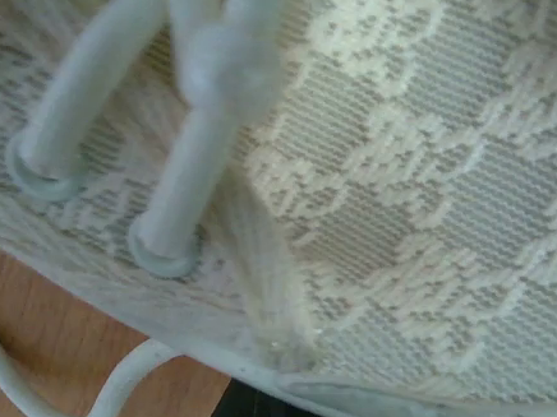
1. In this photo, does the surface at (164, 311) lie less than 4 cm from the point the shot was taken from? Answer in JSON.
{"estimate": false}
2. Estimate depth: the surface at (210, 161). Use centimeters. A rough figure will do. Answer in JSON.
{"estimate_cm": 5}
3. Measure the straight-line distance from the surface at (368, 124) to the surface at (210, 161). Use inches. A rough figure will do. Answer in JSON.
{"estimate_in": 1}
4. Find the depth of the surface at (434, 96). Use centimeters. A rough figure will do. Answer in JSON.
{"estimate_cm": 6}
